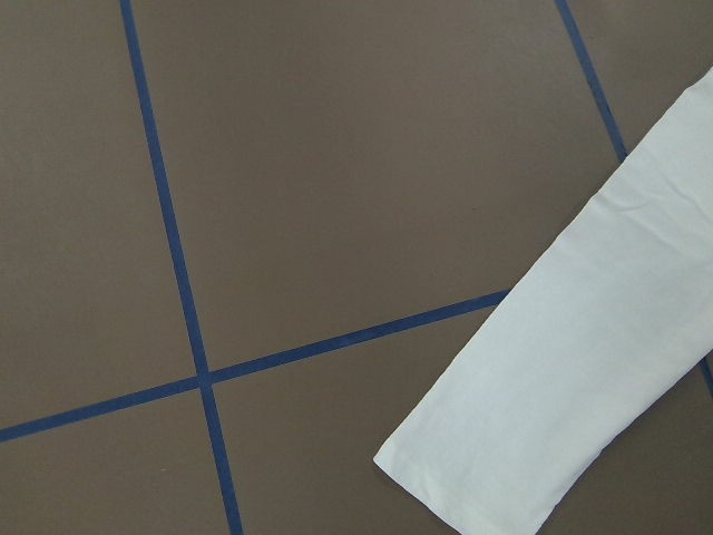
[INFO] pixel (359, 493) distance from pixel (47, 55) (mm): 479
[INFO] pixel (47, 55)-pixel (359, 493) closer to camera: pixel (359, 493)
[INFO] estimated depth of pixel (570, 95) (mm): 473
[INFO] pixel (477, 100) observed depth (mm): 471
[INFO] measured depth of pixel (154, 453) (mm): 412
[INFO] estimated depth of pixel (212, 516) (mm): 403
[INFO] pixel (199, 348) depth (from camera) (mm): 428
